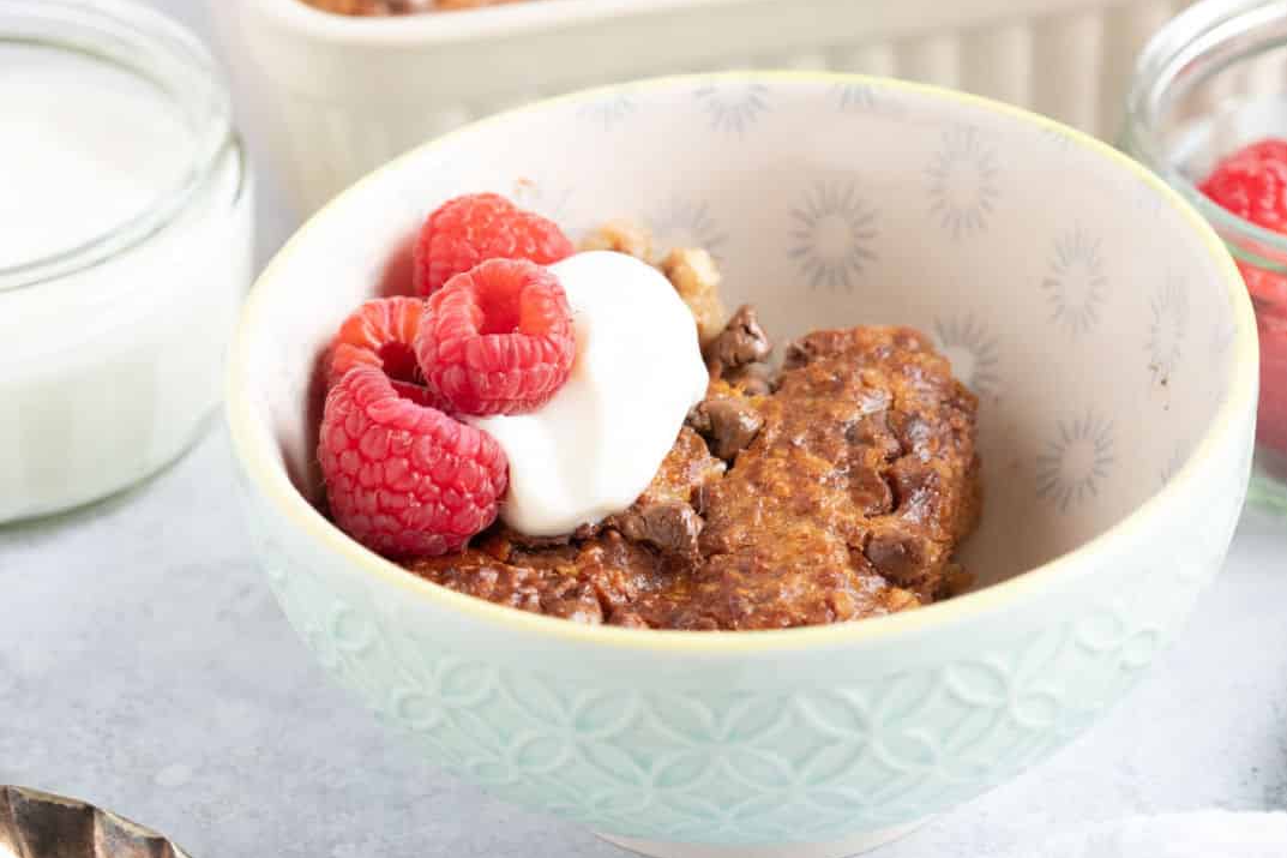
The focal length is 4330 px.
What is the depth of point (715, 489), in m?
0.599
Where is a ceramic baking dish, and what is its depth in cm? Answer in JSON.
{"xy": [729, 18], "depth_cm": 67.2}
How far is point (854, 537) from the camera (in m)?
0.592
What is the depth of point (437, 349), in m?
0.589
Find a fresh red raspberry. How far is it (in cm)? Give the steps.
Location: (407, 468)
Endpoints: (326, 401), (482, 531)
Span in pixels = √((482 - 326)² + (531 - 401)²) = 203 px
Physical span ≈ 2.7 cm
Depth = focal length × physical span / span in pixels = 4330 × 2.7 / 203 = 57.6 cm
